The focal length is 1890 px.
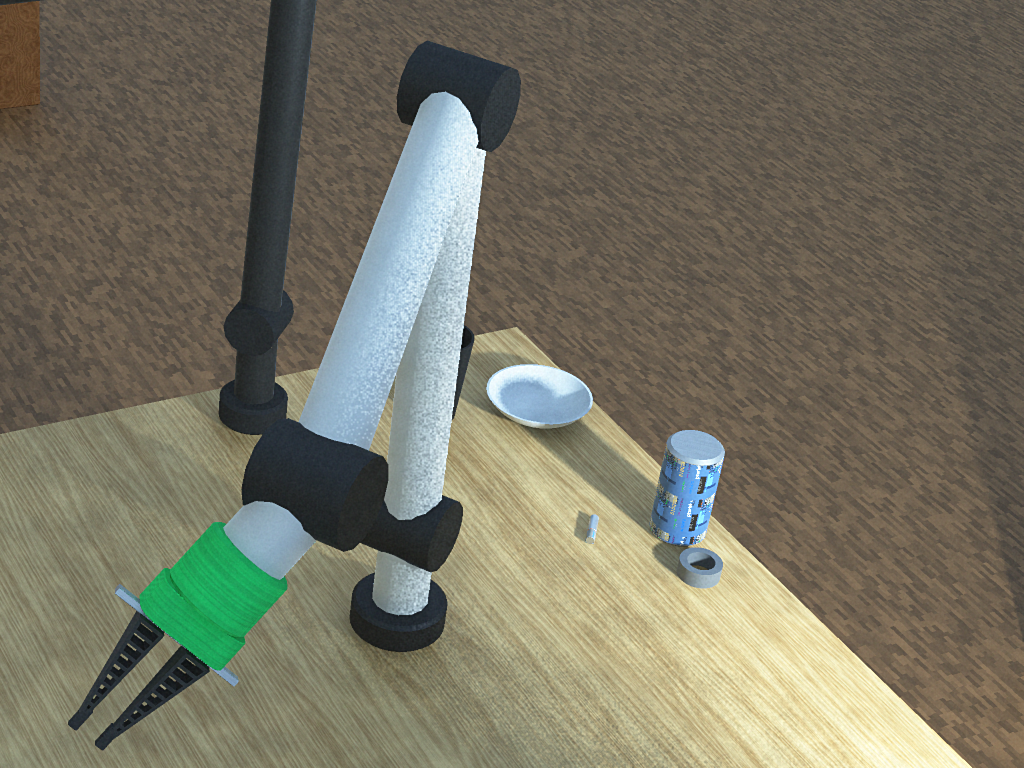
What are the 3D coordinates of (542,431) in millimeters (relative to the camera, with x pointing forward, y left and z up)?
(2309, -37, -58)

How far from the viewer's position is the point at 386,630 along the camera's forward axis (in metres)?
1.92

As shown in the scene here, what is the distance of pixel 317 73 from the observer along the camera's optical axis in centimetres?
525.1

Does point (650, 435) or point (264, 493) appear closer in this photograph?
point (264, 493)

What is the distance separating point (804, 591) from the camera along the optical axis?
357.5 centimetres

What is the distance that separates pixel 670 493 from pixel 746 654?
21.0cm

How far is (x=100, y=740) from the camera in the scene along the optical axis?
141.4cm

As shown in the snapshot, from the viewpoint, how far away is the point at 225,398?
221.8cm

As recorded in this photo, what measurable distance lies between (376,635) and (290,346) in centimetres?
218.6

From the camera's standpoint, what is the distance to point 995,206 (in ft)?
16.74

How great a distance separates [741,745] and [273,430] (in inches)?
28.22

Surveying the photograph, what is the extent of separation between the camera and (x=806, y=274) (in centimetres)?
463.7

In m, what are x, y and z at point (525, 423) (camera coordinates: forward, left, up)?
(2.282, -0.016, -0.048)

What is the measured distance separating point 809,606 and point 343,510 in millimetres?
2301

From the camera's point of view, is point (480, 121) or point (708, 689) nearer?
point (480, 121)

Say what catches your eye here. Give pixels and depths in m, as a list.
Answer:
- battery (592, 529): 2.138 m

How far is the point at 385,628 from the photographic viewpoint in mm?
1918

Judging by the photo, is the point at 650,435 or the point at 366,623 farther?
the point at 650,435
